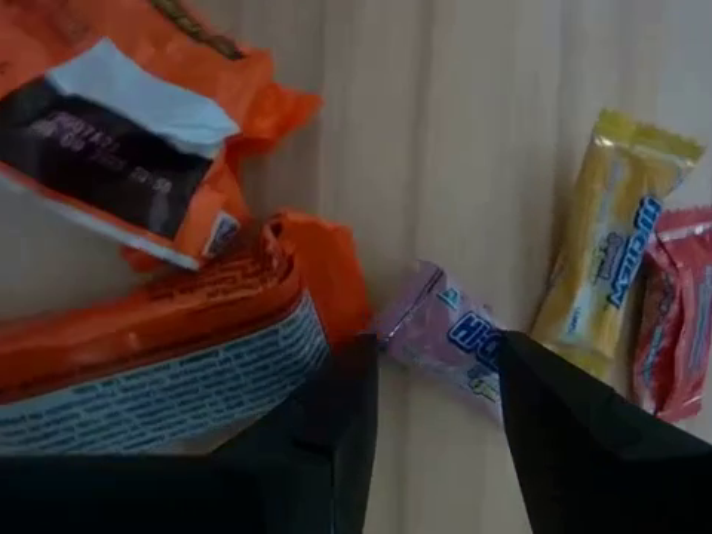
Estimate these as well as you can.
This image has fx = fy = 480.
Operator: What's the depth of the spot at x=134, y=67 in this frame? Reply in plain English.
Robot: Close to 3.0 inches.
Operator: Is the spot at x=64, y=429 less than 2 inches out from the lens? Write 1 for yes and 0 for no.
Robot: 0
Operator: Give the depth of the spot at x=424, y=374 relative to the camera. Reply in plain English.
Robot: Looks like 4.4 inches.
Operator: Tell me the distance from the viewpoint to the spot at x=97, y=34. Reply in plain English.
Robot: Estimated at 3.0 inches.
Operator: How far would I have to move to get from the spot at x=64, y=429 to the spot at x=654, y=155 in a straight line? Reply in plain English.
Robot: That's roughly 5.1 inches.
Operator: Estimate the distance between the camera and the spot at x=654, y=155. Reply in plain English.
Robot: Maybe 4.2 inches.
